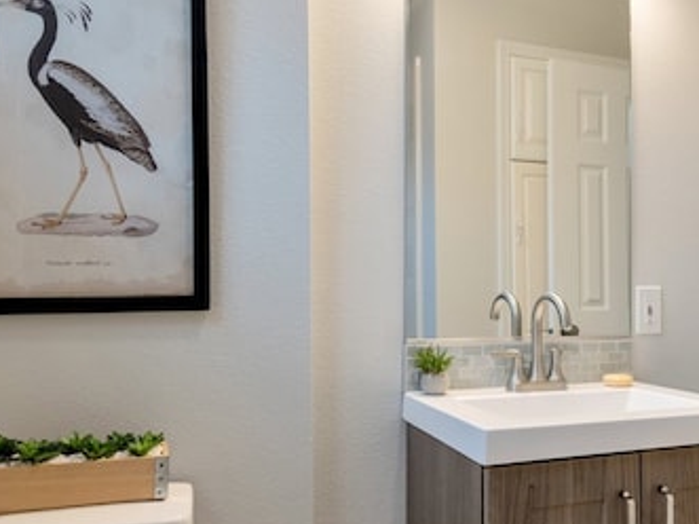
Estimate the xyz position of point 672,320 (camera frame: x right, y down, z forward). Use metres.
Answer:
(0.87, 0.16, 1.80)

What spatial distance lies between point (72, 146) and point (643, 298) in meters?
1.37

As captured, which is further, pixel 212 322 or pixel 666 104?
pixel 666 104

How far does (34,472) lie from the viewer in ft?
4.01

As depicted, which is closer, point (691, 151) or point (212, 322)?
point (212, 322)

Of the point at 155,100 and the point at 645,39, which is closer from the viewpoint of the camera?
the point at 155,100

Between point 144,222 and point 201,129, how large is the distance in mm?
205

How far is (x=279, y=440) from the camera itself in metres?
1.44

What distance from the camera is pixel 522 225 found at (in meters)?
1.68

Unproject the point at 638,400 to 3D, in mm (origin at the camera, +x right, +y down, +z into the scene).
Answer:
(687, 329, 1602)

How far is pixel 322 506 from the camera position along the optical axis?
1.54m

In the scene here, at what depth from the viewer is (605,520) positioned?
1.23 m

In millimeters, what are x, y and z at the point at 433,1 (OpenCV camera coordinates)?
(201, -611, 1625)

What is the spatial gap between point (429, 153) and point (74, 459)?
3.07 ft

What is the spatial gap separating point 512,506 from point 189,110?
0.94m

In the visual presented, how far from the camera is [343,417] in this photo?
156cm

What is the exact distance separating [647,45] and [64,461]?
64.3 inches

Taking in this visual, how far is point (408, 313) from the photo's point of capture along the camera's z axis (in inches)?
62.8

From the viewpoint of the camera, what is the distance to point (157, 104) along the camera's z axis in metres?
1.39

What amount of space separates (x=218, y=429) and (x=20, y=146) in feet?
2.05

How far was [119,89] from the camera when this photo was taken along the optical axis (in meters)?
1.38
